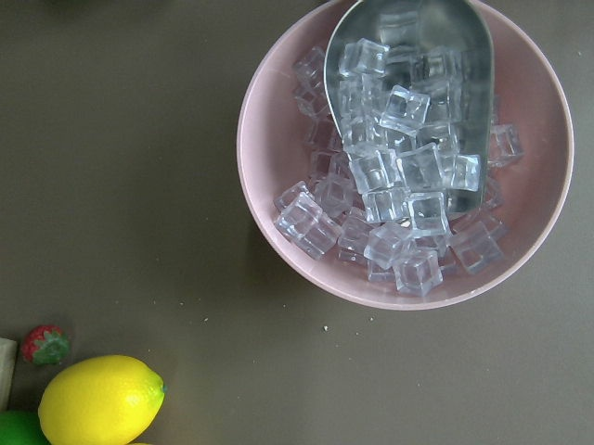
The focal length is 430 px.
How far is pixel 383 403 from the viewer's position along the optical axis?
1.123ft

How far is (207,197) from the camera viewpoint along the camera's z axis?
0.37 metres

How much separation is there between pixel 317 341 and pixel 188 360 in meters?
0.11

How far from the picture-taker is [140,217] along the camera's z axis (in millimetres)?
369

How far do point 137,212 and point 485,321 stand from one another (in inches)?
11.87

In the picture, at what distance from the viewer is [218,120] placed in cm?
37.0

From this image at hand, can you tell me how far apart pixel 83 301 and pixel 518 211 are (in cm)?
34.9

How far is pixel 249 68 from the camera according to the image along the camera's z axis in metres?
0.37

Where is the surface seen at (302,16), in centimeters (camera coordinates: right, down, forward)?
(0.3, -17.8, 37.2)

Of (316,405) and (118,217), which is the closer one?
(316,405)

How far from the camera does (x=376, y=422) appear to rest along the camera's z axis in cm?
34.2

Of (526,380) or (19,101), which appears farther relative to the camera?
(19,101)

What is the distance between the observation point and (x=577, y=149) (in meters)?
0.35

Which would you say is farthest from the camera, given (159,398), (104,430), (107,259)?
(107,259)

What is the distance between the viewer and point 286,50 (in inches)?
10.97

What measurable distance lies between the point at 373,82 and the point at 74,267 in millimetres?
289

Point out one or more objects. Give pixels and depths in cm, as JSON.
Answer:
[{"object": "pink ice bowl", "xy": [278, 102], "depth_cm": 30.2}]

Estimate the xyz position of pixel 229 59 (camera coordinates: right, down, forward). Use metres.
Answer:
(-0.060, -0.141, 0.374)
